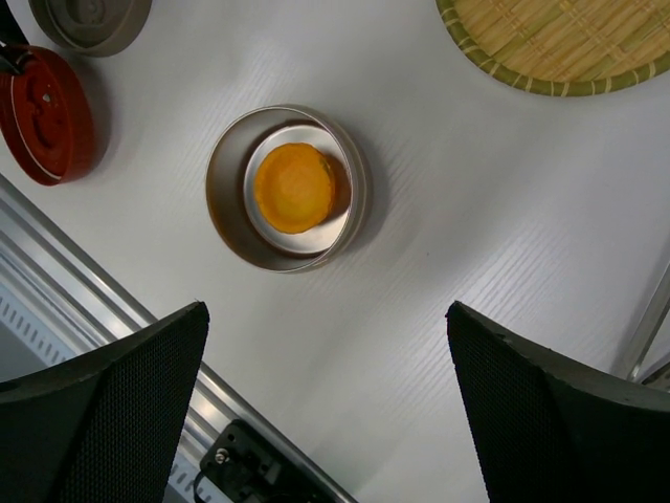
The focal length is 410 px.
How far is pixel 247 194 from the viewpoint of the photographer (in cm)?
32.5

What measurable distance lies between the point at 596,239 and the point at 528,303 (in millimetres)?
60

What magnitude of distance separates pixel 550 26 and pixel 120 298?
1.341ft

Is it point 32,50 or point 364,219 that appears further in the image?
point 32,50

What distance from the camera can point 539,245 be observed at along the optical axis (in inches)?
10.95

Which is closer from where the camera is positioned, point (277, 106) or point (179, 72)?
point (277, 106)

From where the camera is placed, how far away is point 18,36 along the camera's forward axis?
1.100ft

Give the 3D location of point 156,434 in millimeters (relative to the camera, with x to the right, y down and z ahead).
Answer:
(-47, 47, 107)

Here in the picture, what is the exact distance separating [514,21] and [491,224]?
0.128 m

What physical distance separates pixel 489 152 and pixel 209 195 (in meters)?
0.195

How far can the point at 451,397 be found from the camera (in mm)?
313

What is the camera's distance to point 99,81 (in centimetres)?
36.1

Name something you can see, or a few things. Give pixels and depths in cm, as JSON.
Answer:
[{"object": "metal bowl", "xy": [225, 210], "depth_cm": 30.3}]

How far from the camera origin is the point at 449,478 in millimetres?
325

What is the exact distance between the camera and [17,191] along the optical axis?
1.345 feet

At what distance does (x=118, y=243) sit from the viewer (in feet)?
1.256

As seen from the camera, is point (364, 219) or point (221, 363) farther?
point (221, 363)

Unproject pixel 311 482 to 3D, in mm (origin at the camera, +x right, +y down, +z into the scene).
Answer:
(-21, 202, 362)
